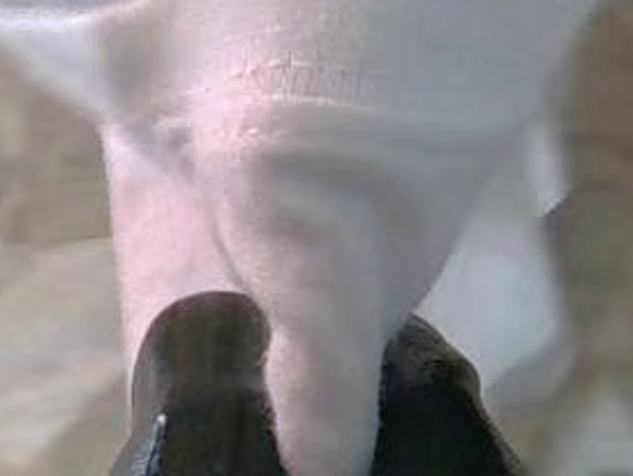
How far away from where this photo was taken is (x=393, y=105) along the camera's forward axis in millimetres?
69

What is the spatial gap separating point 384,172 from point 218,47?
1.7 cm

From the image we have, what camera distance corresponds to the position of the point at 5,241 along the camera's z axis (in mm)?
875

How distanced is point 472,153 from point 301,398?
23mm

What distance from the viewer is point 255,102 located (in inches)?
2.70

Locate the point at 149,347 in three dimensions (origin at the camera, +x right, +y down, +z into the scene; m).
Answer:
(-0.013, 0.009, 0.073)

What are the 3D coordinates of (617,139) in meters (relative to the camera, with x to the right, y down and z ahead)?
(0.283, -0.092, 0.918)

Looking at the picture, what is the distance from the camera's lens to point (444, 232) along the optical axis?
7.4cm

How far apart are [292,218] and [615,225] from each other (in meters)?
0.862

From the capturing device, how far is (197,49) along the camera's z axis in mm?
75

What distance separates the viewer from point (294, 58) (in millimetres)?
69

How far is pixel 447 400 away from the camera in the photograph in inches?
2.67

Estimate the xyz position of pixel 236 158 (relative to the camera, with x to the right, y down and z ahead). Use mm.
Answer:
(-6, -6, 68)

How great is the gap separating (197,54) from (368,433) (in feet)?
0.108

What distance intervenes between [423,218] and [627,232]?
85.6cm

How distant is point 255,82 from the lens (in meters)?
0.069

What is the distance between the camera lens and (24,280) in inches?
33.71
